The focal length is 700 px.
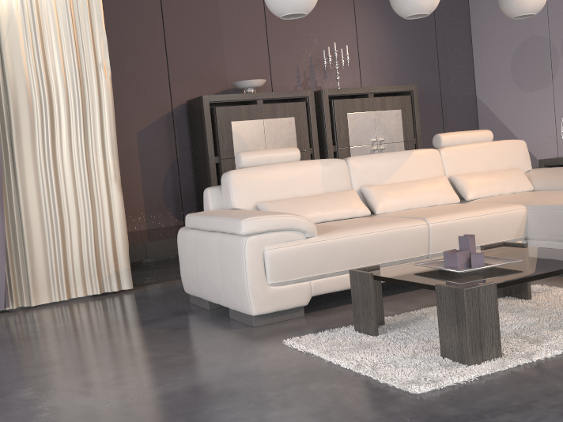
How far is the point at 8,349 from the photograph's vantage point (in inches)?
131

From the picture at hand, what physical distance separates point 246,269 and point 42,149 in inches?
73.8

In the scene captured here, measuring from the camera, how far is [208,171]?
5818mm

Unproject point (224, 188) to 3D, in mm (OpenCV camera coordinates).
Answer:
(-327, -130, 4028)

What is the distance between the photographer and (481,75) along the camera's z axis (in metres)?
7.56

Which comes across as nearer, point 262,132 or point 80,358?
point 80,358

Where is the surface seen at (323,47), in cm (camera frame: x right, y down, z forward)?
(40, -157, 675)

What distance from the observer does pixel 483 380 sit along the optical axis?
2.34 meters

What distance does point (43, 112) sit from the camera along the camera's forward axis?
441cm

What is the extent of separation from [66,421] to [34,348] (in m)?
1.14

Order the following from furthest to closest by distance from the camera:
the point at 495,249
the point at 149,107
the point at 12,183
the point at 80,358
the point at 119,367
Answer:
the point at 149,107 > the point at 12,183 > the point at 495,249 > the point at 80,358 > the point at 119,367

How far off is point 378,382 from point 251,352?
69cm

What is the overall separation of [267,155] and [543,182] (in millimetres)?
1935

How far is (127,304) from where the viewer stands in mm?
4227

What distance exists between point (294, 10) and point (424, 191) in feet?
4.70

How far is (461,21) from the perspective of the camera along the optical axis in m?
7.56

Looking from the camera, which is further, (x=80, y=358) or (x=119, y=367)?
(x=80, y=358)

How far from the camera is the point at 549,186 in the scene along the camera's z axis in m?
4.73

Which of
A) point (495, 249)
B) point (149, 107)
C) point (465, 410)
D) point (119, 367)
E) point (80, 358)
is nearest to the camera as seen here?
point (465, 410)

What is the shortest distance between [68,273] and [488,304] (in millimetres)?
2925

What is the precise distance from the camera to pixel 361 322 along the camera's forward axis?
9.90 ft

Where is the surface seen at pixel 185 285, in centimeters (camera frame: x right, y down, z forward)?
(-56, 43, 405)

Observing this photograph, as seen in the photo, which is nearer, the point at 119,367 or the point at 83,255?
the point at 119,367
